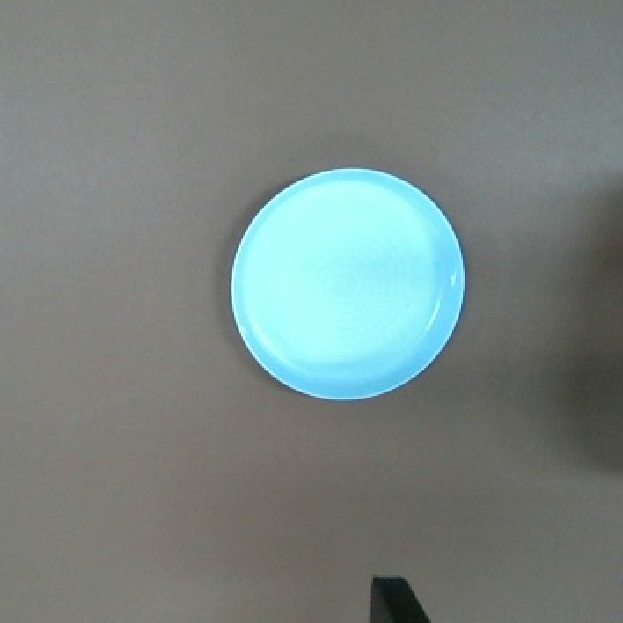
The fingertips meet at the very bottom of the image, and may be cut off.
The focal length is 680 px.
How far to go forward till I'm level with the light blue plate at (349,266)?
15.8 inches
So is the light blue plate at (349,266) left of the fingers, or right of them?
right
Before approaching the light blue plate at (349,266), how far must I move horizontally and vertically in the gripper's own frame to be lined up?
4.8 inches to the right; 4.0 inches up
